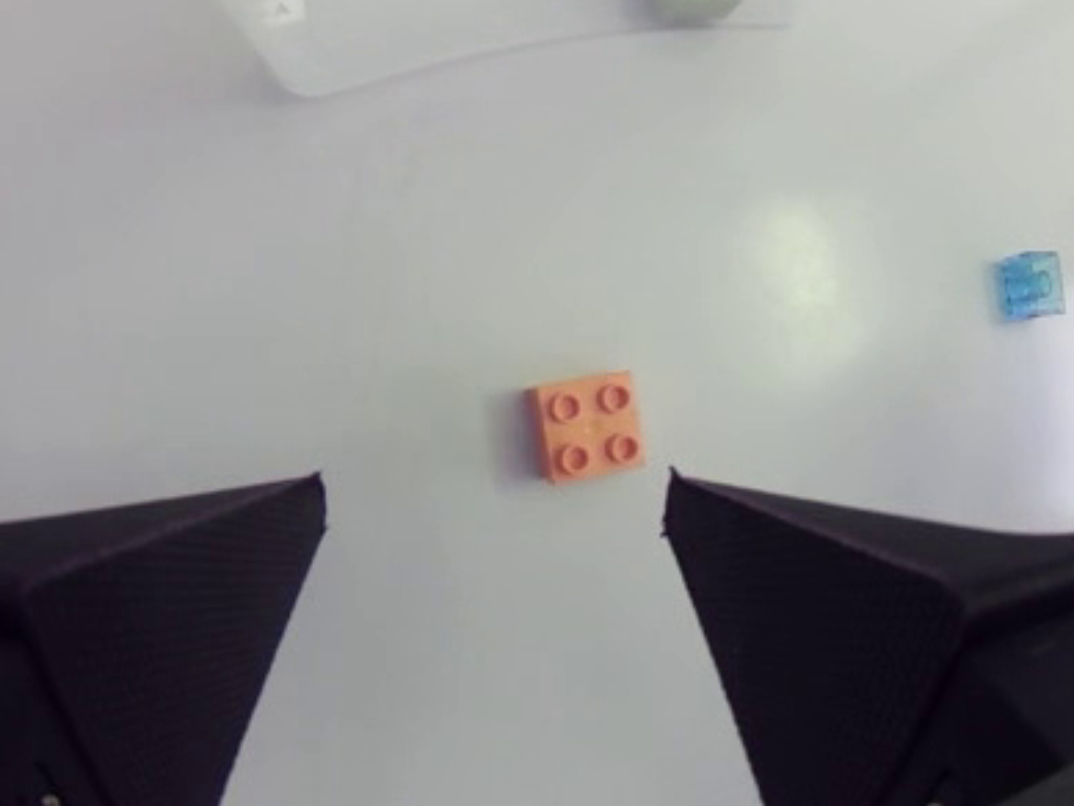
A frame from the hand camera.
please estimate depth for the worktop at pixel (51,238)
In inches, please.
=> From the viewpoint of this photo, the worktop at pixel (51,238) is 7.9 in away.
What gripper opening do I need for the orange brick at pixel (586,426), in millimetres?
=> To fit around the orange brick at pixel (586,426), the fingers should spread 35 mm.
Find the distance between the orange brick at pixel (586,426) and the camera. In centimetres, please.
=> The camera is separated from the orange brick at pixel (586,426) by 19.4 cm.
